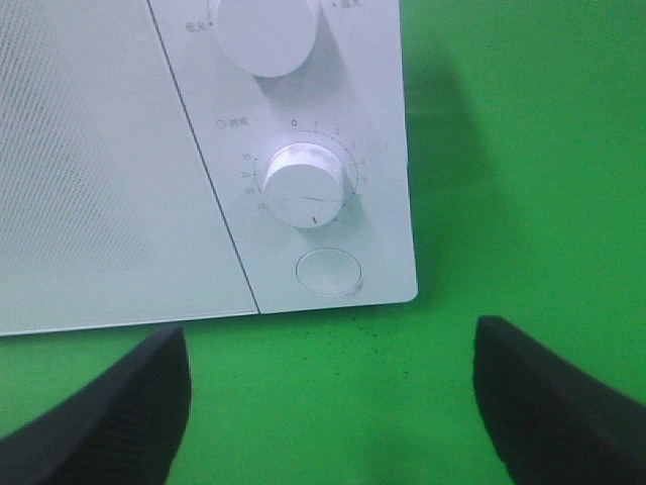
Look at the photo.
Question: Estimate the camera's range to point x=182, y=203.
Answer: Maybe 0.245 meters.

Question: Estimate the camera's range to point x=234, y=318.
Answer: Maybe 0.311 meters.

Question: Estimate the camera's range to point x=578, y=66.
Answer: Maybe 0.519 meters.

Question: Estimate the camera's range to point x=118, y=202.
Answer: Maybe 0.246 meters.

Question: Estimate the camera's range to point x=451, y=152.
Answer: Maybe 0.441 meters.

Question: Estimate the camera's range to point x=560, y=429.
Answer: Maybe 0.087 meters.

